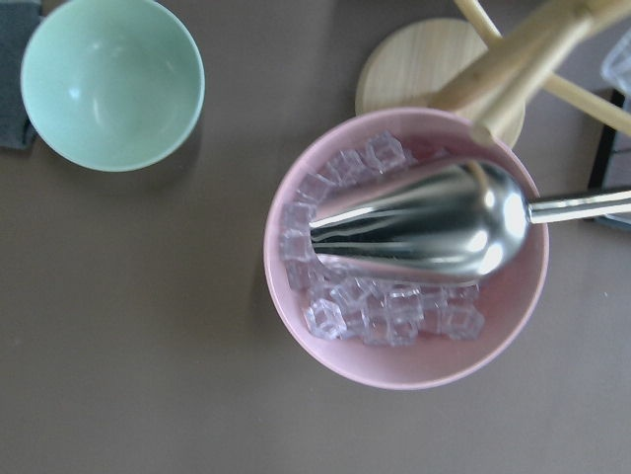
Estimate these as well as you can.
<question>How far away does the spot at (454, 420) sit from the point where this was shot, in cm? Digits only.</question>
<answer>41.7</answer>
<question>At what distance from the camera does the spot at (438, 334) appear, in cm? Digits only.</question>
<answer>35.7</answer>
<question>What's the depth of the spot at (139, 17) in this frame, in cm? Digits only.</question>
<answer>34.7</answer>
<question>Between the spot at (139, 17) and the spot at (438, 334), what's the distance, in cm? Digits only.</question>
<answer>33.5</answer>
